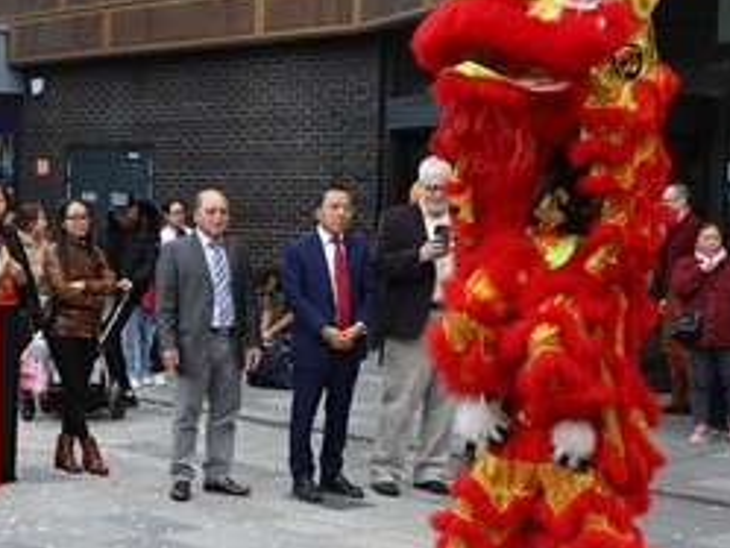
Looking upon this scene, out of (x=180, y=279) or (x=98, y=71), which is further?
(x=98, y=71)

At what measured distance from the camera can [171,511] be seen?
8694 mm

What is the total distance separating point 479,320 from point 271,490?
368 centimetres

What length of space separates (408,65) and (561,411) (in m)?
12.4

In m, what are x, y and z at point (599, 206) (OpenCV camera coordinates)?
(0.89, -0.26, 6.17)

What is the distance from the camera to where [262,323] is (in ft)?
55.0

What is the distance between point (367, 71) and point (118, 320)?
7.36 m

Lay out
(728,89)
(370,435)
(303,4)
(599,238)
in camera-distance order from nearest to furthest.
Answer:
(599,238) → (370,435) → (728,89) → (303,4)

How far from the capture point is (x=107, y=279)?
978 centimetres

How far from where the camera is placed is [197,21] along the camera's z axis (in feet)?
66.2

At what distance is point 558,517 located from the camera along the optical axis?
6.16m

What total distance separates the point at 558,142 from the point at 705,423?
267 inches

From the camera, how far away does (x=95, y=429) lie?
39.1 ft

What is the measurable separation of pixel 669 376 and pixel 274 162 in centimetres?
630

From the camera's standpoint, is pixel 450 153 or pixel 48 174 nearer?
pixel 450 153

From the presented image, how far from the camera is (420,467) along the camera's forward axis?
391 inches

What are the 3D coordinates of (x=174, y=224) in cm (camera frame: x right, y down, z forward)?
(-180, -47, 1460)

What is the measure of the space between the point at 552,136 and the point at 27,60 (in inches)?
694

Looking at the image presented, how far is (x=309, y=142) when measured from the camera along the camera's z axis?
1914 centimetres

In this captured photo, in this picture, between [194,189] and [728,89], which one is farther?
[194,189]

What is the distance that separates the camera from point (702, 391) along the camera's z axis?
1255 centimetres

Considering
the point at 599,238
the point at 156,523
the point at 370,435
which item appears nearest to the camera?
the point at 599,238

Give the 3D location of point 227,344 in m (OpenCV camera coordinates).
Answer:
(-0.82, 0.42, 9.28)
